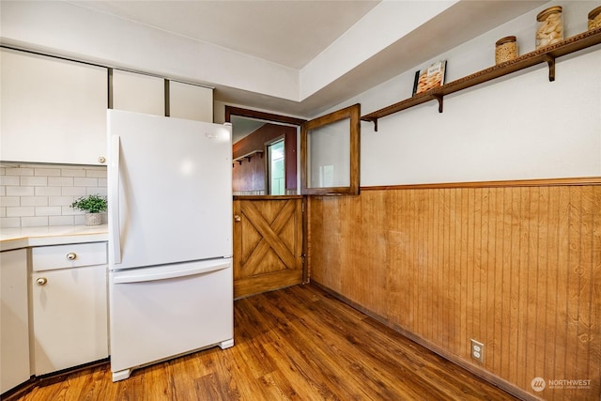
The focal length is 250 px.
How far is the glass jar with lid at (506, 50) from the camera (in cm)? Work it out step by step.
Endpoints: (506, 36), (506, 61)
Real size ≈ 14.5 cm
Size in the image = 61 - 36 = 25 px
Depth = focal length · real size / size in the image = 250 · 14.5 / 25 = 145.0 cm
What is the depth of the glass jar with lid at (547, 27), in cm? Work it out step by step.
Endpoints: (549, 7), (549, 45)
Real size ≈ 19.3 cm
Size in the image = 45 - 7 = 38 px
Depth = focal length · real size / size in the image = 250 · 19.3 / 38 = 127.0 cm
